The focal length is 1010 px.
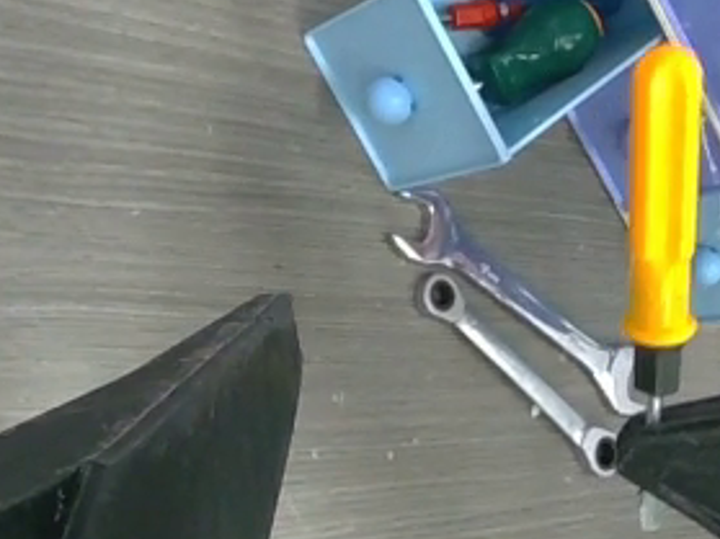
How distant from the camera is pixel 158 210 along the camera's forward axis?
374mm

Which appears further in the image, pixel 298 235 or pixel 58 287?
pixel 298 235

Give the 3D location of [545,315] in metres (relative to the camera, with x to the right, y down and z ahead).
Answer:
(0.086, 0.022, 0.466)

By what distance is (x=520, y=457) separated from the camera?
0.453 m

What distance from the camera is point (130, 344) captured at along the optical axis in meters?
0.364

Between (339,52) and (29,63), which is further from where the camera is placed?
(339,52)

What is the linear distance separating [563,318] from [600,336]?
0.027m

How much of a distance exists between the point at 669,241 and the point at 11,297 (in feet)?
0.700

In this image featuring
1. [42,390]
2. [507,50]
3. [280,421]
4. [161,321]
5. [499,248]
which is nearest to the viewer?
[280,421]

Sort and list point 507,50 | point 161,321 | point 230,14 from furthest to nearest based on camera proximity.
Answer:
point 507,50
point 230,14
point 161,321

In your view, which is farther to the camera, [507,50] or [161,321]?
[507,50]

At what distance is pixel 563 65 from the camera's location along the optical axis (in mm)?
428

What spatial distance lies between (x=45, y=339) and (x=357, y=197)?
0.431 ft

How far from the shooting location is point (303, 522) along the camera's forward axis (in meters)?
0.393

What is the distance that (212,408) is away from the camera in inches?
4.50

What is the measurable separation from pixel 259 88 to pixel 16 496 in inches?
12.96

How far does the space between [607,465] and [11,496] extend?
0.427 meters

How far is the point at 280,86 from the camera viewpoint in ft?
1.325

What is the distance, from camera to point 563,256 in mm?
480

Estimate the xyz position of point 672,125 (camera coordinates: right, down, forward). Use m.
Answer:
(0.072, -0.033, 0.226)

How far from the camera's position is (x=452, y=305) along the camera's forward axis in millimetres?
433

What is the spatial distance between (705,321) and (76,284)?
31.1 cm

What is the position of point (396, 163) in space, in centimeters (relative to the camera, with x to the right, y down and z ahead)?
(1.5, -4.3, 41.2)
